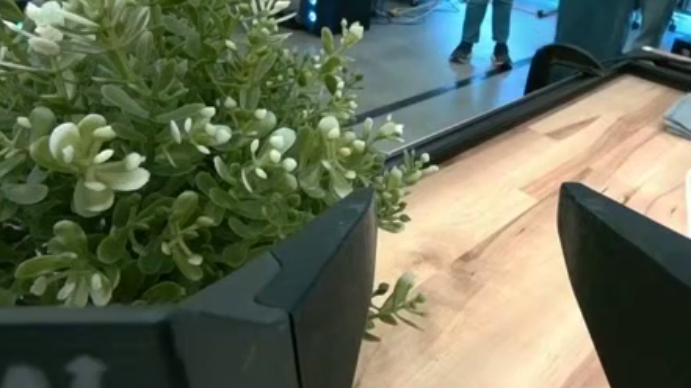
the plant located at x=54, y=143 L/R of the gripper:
Left
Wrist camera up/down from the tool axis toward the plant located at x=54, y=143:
Up
